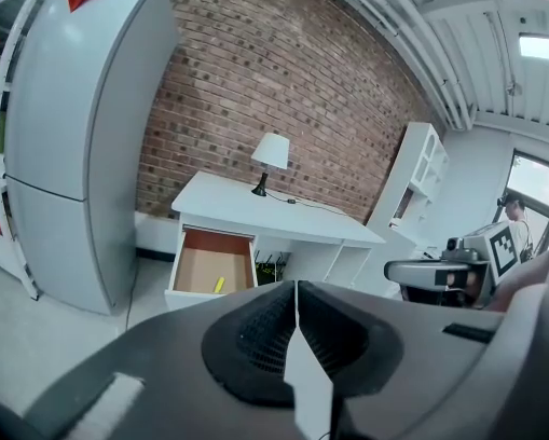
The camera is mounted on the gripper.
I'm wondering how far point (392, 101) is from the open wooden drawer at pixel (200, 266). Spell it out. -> two thousand one hundred seventeen millimetres
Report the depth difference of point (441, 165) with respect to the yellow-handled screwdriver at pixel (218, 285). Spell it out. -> seven hundred sixty-six millimetres
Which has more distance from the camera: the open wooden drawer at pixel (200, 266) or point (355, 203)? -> point (355, 203)
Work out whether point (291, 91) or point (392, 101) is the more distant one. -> point (392, 101)
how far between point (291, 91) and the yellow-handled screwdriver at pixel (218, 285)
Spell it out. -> one thousand two hundred forty-nine millimetres
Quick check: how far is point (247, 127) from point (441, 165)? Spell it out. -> two thousand four hundred millimetres
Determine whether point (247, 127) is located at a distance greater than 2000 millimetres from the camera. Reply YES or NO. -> NO
